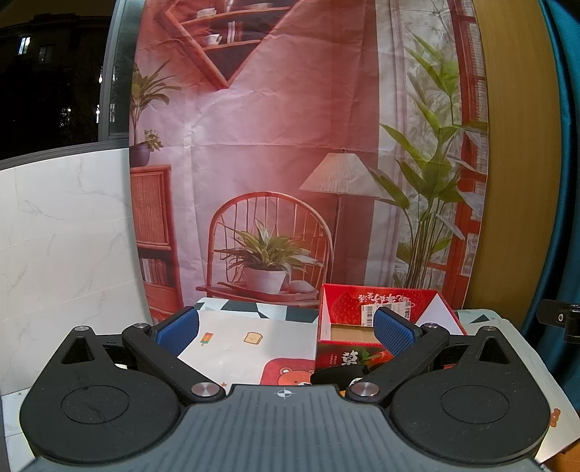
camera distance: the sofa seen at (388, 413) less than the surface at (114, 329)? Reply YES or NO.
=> Not in this picture
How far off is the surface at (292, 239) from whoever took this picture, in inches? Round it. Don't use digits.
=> Thirty-two inches
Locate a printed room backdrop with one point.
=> (272, 145)
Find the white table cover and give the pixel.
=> (246, 344)
